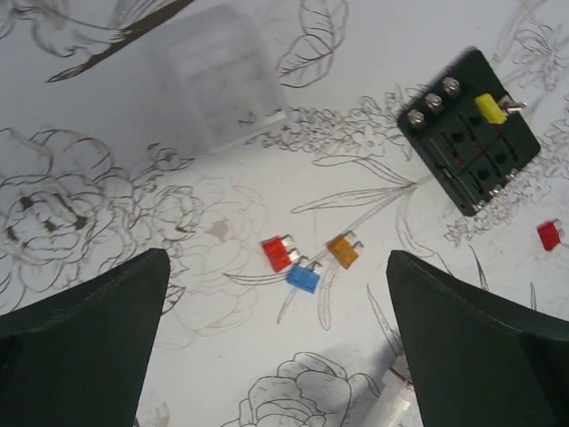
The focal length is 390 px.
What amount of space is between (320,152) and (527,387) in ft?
0.612

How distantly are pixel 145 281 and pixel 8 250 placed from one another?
0.451ft

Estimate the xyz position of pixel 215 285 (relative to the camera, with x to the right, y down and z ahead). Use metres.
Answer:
(-0.042, 0.044, 0.239)

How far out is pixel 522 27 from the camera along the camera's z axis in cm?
25.2

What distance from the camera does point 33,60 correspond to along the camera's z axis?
0.199 meters

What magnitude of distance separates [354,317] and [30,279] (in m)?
0.197

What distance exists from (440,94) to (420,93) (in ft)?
0.039

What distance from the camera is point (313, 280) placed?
24.9 cm

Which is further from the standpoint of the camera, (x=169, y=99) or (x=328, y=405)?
(x=328, y=405)

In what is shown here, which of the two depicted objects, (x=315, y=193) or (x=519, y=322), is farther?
(x=315, y=193)

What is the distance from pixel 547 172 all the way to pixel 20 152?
0.333 metres

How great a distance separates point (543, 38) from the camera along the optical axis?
0.842 feet

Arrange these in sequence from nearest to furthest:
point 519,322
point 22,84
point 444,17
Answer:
point 519,322
point 22,84
point 444,17

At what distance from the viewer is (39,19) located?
196mm

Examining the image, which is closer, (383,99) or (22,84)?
(22,84)

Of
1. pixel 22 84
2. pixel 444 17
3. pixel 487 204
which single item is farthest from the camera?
pixel 487 204

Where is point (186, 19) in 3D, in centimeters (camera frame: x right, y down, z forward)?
(-5.3, -10.5, 21.1)

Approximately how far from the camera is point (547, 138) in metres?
0.270

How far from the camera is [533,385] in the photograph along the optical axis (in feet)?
0.209

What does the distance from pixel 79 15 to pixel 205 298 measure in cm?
17.0

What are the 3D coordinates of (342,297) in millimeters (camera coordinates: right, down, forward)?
(38, 55, 258)

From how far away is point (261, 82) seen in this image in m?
0.224

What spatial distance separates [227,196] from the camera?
0.232 metres
